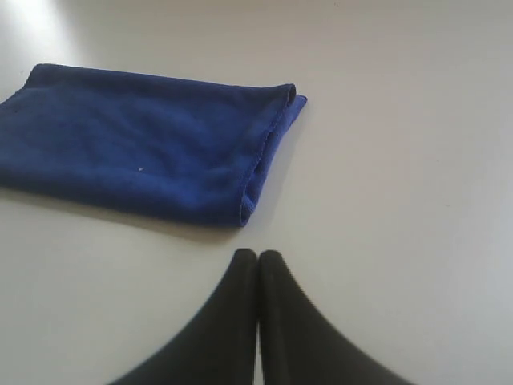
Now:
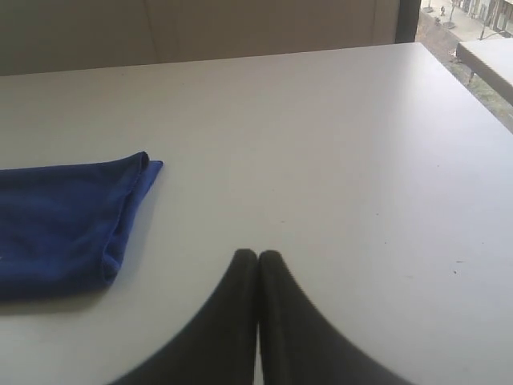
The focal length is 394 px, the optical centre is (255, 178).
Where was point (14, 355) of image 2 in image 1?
[147, 274]
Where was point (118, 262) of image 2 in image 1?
[253, 204]
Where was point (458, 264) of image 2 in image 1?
out of view
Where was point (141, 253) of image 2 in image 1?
[277, 198]
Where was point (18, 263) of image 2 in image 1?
[159, 180]
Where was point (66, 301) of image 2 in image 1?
[199, 232]
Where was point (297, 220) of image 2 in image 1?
[466, 205]
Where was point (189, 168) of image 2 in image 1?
[337, 110]
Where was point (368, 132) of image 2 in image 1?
out of view
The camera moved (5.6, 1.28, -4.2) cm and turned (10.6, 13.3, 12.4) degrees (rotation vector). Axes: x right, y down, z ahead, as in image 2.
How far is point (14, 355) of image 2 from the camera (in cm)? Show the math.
Same point in image 1: (147, 274)
Lens distortion: small
With the camera's turn undone = (147, 274) rotated by (-10.6, -13.3, -12.4) degrees = (65, 406)
Disparity in x = 65 − 14 = 51 px
Pixels from centre = 65 − 255 = -190 px
Depth = (focal length × move right − pixels from centre × move ahead) / disparity = (394 × 5.6 − (-190) × (-4.2)) / 51 = (2206.4 − 798) / 51 = 1408.4 / 51 = 27.6 cm
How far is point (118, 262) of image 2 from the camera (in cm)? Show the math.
Same point in image 1: (253, 204)
Lens distortion: small
With the camera's turn undone = (253, 204) rotated by (-10.6, -13.3, -12.4) degrees = (173, 291)
Disparity in x = 173 − 118 = 55 px
Pixels from centre = 173 − 255 = -82 px
Depth = (focal length × move right − pixels from centre × move ahead) / disparity = (394 × 5.6 − (-82) × (-4.2)) / 55 = (2206.4 − 344.4) / 55 = 1862 / 55 = 33.9 cm
